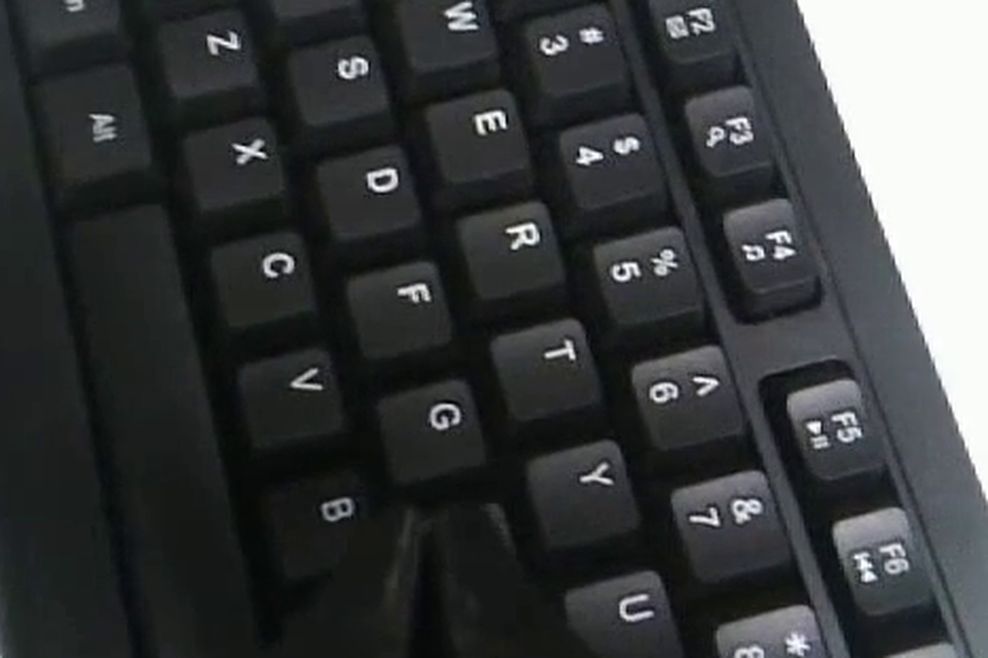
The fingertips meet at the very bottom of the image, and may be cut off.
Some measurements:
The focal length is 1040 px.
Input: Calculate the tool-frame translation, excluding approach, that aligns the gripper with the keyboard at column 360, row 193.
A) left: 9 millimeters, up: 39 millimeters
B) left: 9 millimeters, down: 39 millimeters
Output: A) left: 9 millimeters, up: 39 millimeters
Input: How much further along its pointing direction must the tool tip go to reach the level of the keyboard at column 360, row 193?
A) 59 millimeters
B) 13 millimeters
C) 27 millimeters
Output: A) 59 millimeters
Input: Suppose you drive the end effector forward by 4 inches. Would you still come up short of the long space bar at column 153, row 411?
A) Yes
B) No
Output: B) No
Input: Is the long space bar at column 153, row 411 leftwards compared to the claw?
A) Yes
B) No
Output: A) Yes
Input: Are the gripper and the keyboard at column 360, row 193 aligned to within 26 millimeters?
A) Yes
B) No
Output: B) No
